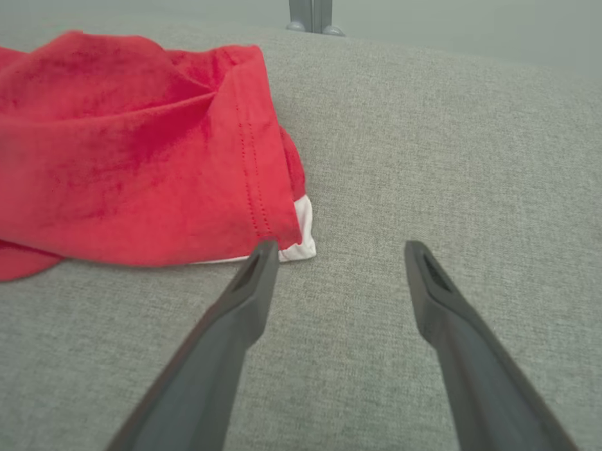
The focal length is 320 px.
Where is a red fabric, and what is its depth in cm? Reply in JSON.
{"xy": [108, 154], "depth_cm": 13.1}
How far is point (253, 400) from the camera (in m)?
0.123
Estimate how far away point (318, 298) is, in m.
0.144
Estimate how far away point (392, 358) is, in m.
0.132
